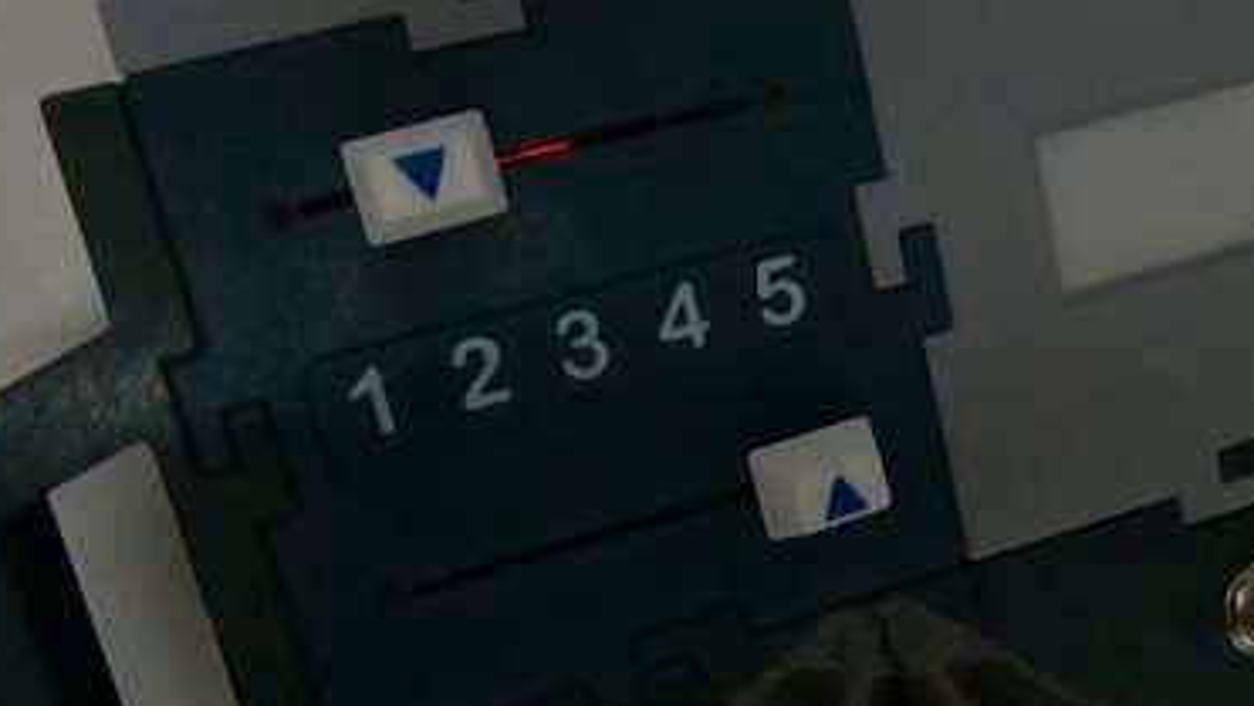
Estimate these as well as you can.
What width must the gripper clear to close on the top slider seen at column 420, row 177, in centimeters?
1.8 cm.
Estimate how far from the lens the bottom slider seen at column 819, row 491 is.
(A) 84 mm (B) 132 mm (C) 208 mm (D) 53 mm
C
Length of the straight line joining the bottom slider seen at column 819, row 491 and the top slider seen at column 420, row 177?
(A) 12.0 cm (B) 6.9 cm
B
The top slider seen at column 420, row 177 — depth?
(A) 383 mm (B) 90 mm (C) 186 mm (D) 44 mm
C
